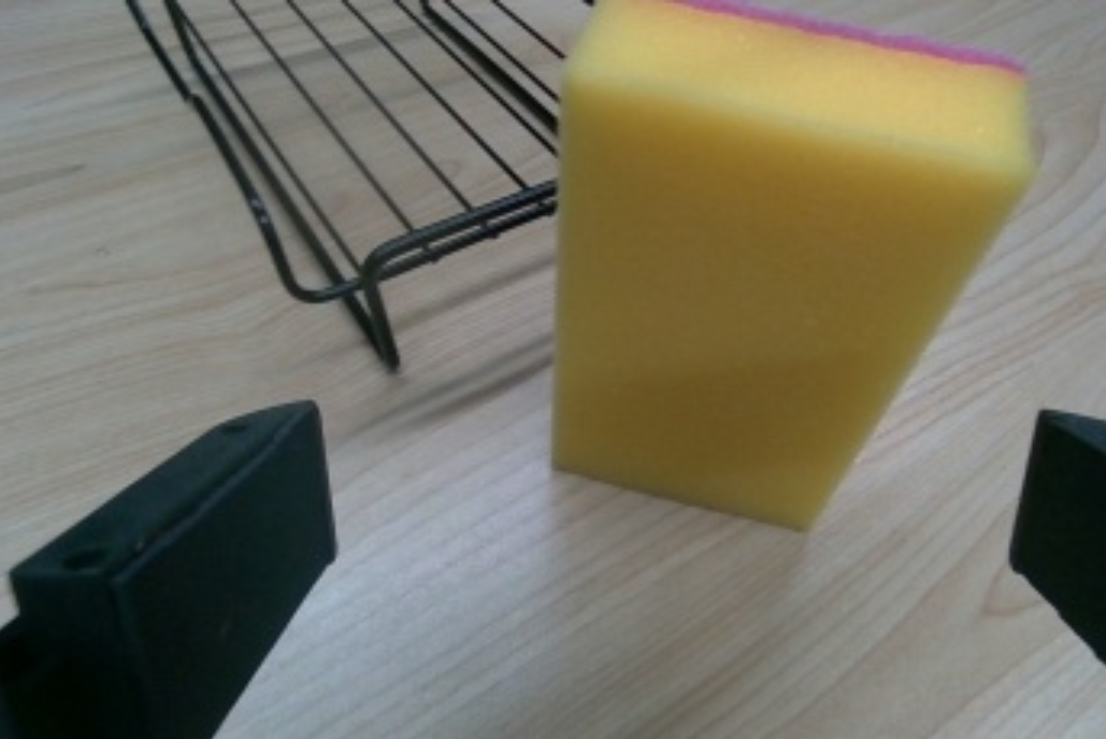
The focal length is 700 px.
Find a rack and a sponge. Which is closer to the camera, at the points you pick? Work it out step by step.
Rack: pixel (353, 179), depth: about 25.2 cm
Sponge: pixel (772, 272), depth: about 11.9 cm
Depths: 11.9 < 25.2
Closer to the camera: sponge
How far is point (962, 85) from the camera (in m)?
0.107
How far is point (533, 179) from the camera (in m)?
0.261
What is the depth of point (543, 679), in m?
0.155
